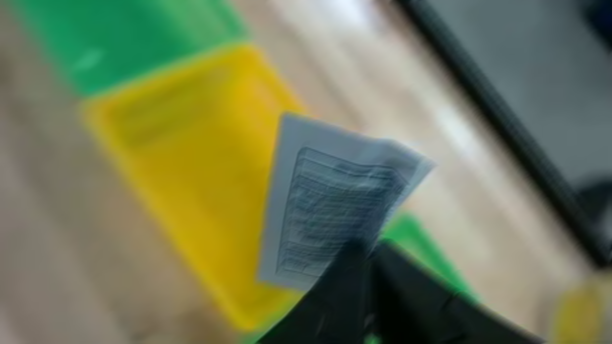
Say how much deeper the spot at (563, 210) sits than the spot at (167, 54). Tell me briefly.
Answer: 57 mm, approximately.
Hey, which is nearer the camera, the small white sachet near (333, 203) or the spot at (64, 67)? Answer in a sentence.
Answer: The small white sachet near (333, 203) is closer.
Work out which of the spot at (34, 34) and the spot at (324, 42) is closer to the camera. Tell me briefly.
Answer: the spot at (34, 34)
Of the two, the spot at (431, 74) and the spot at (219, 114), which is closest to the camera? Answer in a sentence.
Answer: I'd say the spot at (219, 114).
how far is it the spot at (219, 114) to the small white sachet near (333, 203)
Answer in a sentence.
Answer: They're about 228 mm apart.
